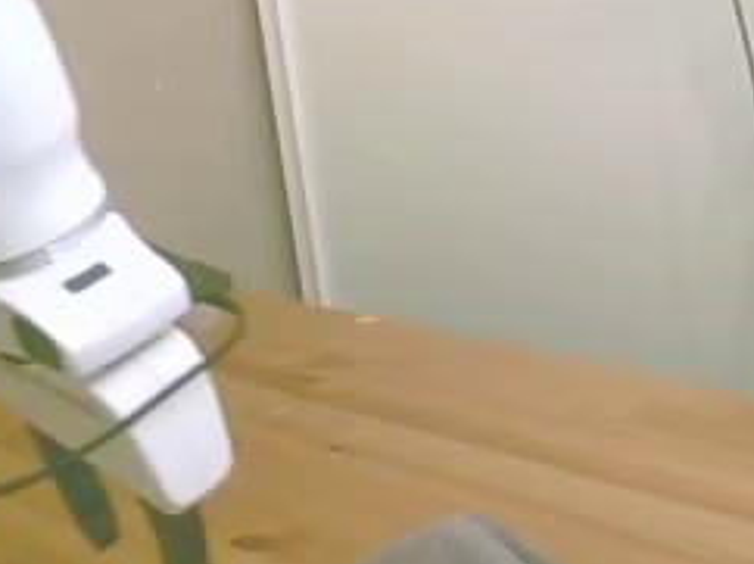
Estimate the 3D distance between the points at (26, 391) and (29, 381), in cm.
1.4
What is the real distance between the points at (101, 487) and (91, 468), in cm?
1.3
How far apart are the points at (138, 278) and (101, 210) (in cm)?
3.8
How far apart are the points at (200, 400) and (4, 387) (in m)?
0.177
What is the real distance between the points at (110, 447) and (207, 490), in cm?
5.8
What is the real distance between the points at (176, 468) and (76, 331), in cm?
7.3
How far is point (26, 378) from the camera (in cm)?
61.3
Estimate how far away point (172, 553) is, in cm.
58.0
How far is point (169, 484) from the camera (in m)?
0.516
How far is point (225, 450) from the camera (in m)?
0.532
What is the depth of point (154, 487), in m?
0.535
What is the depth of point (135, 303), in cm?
51.5
